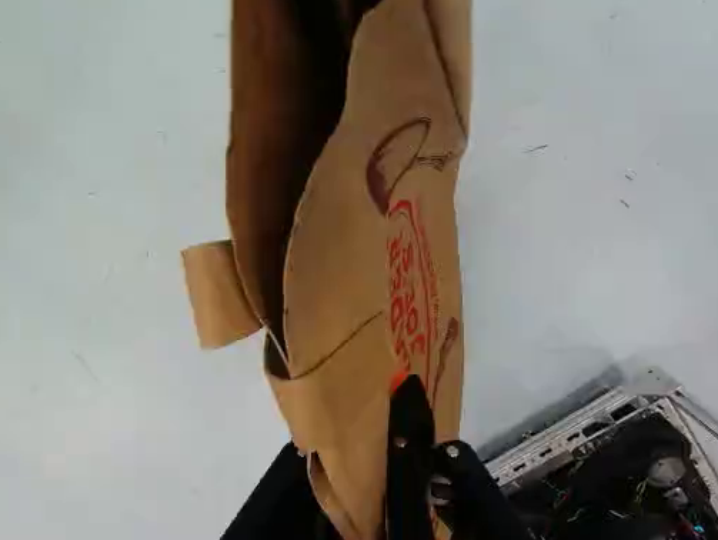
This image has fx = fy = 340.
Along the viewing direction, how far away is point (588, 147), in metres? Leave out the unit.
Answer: 0.479
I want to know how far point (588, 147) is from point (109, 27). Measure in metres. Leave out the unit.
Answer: 0.661
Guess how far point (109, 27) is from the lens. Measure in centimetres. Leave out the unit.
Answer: 48.3
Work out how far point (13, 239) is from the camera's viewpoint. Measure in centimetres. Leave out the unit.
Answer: 56.4
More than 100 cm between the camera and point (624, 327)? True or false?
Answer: false
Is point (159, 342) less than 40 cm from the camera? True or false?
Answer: false
